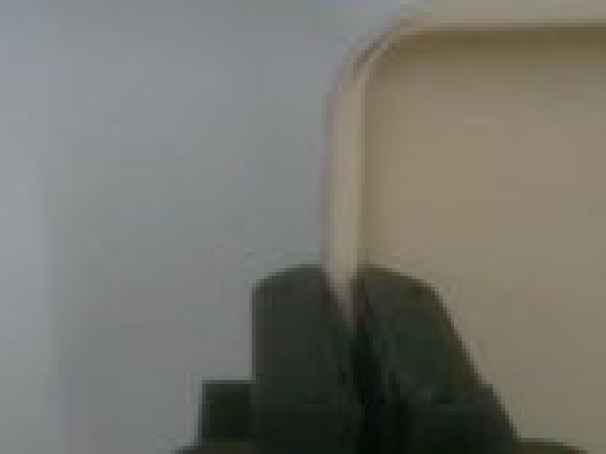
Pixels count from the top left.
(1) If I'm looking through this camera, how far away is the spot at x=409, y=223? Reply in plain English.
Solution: 0.093 m, roughly.
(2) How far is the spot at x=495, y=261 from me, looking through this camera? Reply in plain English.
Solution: Roughly 0.095 m from the viewpoint.
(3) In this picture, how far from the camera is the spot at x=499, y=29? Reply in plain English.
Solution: I'd say 0.089 m.
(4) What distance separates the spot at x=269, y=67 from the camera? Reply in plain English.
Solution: 0.230 m, roughly.
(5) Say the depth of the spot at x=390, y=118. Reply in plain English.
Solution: Looks like 0.090 m.
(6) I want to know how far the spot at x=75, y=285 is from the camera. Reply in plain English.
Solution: About 0.182 m.
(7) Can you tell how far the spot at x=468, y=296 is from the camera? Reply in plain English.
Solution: Somewhere near 0.095 m.
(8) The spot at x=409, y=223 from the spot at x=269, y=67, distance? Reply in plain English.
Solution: Around 0.146 m.
